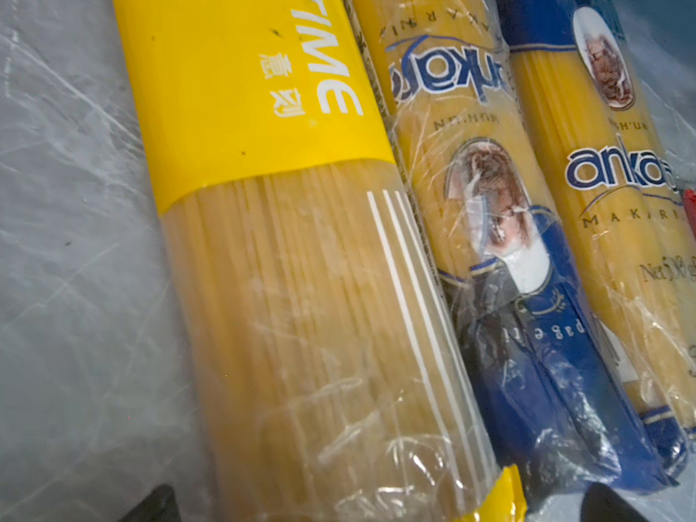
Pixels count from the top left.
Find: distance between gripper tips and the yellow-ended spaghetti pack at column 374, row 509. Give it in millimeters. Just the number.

10

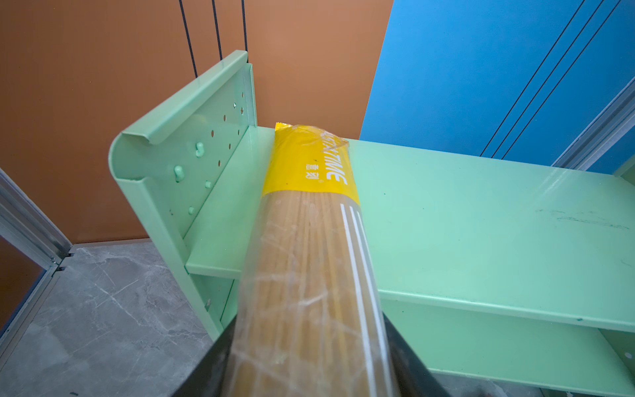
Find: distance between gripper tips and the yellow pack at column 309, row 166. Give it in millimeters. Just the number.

110

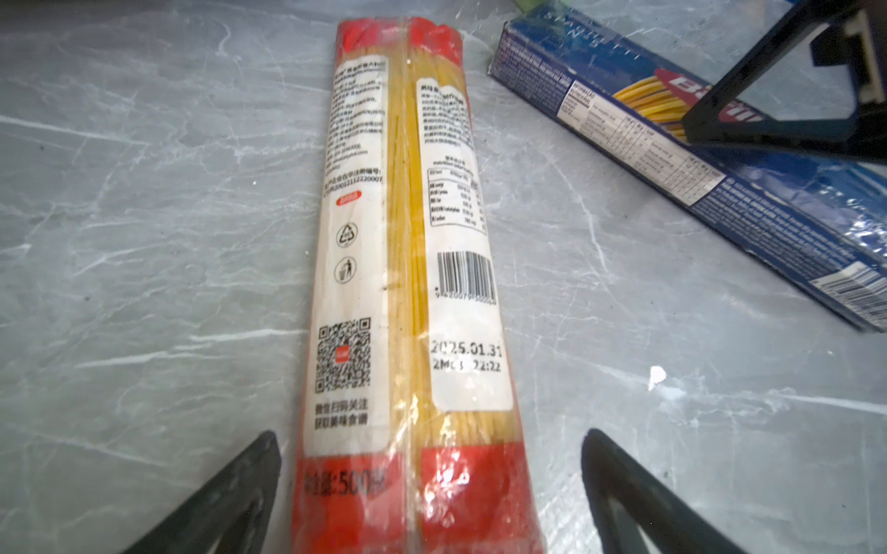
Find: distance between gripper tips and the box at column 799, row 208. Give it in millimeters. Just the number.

216

